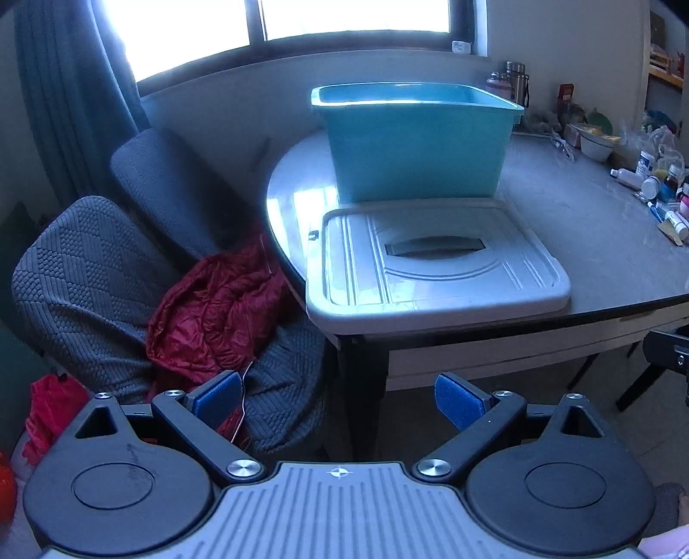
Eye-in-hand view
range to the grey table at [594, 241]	407 mm
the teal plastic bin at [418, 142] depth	405 mm
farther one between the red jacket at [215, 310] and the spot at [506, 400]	The red jacket at [215, 310]
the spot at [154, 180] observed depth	714 mm
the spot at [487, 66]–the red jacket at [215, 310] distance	1088 mm
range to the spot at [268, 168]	1024 mm
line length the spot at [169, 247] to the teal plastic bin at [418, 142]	640 mm
